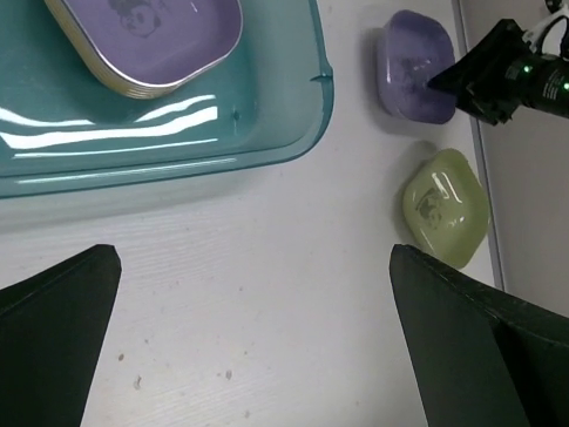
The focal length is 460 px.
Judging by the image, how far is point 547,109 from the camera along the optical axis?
48.9 cm

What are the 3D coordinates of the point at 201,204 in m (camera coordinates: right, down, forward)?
(-0.081, -0.009, 0.444)

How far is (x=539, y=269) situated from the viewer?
2.430 feet

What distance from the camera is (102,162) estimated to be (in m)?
0.392

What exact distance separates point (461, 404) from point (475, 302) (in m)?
0.024

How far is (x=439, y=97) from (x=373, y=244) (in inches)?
8.61

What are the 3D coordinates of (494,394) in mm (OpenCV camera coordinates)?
(38, 33, 85)

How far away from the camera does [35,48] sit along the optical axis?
36.7cm

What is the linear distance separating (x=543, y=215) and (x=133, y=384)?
64.4cm

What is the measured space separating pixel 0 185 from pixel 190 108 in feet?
0.671

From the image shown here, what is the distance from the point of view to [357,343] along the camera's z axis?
0.546 metres

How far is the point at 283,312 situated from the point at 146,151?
0.713ft

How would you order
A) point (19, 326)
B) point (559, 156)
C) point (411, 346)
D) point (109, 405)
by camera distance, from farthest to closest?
point (559, 156)
point (109, 405)
point (411, 346)
point (19, 326)

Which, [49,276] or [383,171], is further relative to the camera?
[383,171]

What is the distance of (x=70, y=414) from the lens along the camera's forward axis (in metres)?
0.115

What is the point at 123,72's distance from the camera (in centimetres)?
34.3

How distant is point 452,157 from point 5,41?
0.536 m

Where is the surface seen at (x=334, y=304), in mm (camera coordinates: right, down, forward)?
(57, 104, 530)

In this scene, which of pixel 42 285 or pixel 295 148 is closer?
pixel 42 285

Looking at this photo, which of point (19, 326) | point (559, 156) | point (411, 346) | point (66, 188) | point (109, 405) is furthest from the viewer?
point (559, 156)

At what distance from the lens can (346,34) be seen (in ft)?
1.876

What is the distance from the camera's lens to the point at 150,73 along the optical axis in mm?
364

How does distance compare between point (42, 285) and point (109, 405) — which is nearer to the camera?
point (42, 285)
